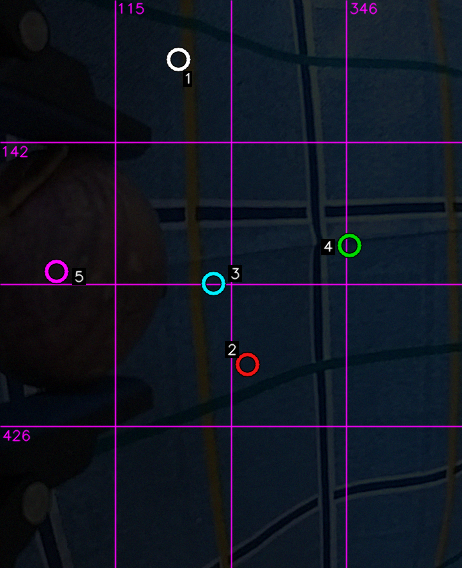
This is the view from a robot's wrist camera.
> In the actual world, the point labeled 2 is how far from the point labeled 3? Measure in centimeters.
roughly 4.2 cm
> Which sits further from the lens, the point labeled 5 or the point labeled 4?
Farther: the point labeled 4
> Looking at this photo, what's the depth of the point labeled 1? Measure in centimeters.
19.8 cm or so.
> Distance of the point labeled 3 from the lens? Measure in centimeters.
The depth is 21.9 cm.
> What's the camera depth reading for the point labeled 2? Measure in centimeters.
Close to 23.6 cm.
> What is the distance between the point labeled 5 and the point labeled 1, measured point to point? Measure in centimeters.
Around 13.8 cm.
